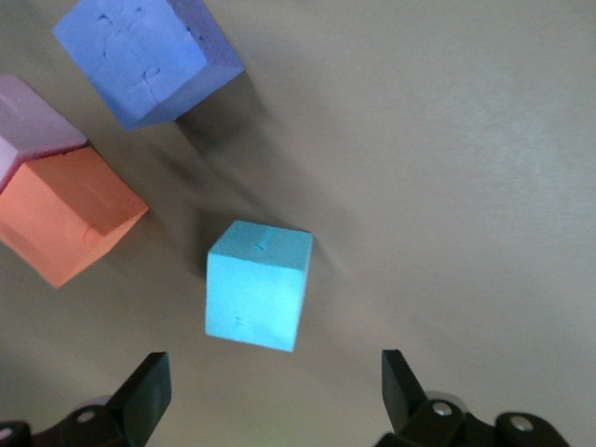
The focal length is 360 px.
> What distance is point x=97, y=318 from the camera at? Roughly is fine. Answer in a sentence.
Point x=97, y=318 is at a depth of 32 centimetres.
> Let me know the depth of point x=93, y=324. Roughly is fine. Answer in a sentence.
Relative to the camera, point x=93, y=324 sits at a depth of 32 centimetres.
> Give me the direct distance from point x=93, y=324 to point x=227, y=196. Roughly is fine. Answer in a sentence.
The estimated distance from point x=227, y=196 to point x=93, y=324 is 18 centimetres.
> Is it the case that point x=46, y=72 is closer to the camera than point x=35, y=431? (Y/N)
Y
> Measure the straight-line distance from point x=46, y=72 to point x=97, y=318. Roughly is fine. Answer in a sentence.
As the crow flies, point x=46, y=72 to point x=97, y=318 is 20 centimetres.
